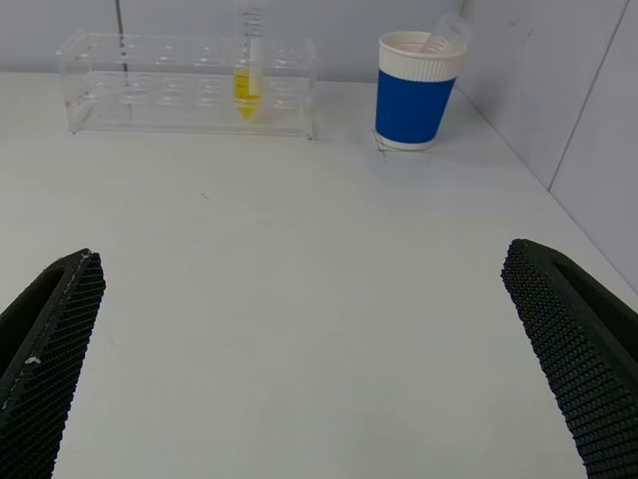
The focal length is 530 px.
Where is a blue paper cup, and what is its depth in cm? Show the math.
Position in the image: (416, 73)
Edge pixels: (417, 149), (423, 32)
Size in the image = √((423 - 417)² + (149 - 32)²) = 117 px
True size ≈ 11.0 cm
Depth = focal length × true size / size in the image = 530 × 11.0 / 117 = 49.8 cm
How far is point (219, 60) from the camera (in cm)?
65.7
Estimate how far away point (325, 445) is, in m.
0.249
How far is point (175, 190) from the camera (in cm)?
43.3
